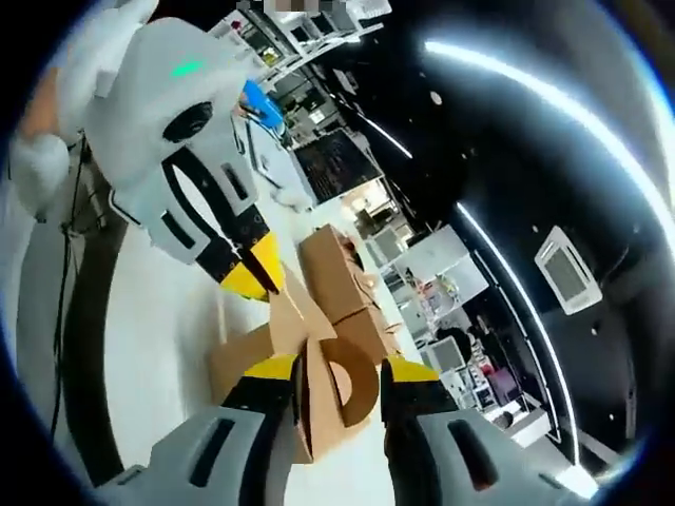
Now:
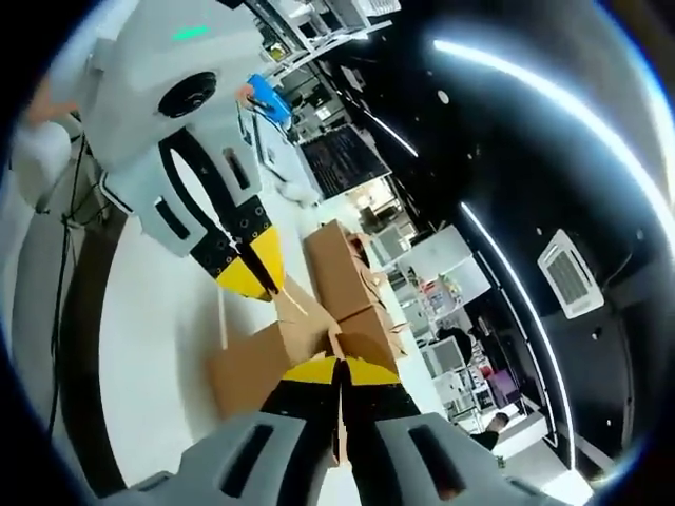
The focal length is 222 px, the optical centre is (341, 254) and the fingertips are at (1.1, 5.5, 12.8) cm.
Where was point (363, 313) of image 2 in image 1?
[357, 315]
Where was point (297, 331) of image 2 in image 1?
[292, 332]
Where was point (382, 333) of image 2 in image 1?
[376, 334]
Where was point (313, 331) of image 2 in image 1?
[308, 332]
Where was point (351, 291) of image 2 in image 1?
[345, 293]
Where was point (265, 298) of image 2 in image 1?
[265, 299]
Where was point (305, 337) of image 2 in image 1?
[299, 337]
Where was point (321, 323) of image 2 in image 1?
[316, 324]
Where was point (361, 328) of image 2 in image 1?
[355, 329]
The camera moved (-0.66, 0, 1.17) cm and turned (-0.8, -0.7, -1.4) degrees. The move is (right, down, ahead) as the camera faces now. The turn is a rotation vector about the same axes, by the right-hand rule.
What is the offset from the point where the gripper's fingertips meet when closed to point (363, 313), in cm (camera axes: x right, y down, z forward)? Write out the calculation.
Same point in image 1: (357, 315)
Lens distortion: small
With the camera's turn undone = (357, 315) rotated by (0.8, 0.7, 1.4) degrees = (358, 312)
Parallax in x = 358 - 363 = -5 px, too small to triangulate
Estimated depth ~ 35.5 cm
Right of the camera ~ 3.6 cm
Down from the camera ~ 9.8 cm
Offset = (right, down, depth) - fingertips = (3.6, 9.8, 35.5) - (1.1, 5.5, 12.8) = (2.5, 4.3, 22.7) cm
Between the fingers? no
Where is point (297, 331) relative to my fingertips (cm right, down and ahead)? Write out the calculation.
Same point in image 1: (292, 332)
Lens distortion: small
With the camera's turn undone = (292, 332) rotated by (0.8, 0.7, 1.4) degrees = (293, 327)
Parallax in x = 293 - 297 = -4 px, too small to triangulate
Estimated depth ~ 14.3 cm
Right of the camera ~ -2.9 cm
Down from the camera ~ 5.3 cm
Offset = (right, down, depth) - fingertips = (-2.9, 5.3, 14.3) - (1.1, 5.5, 12.8) = (-4.0, -0.2, 1.5) cm
Between the fingers? no
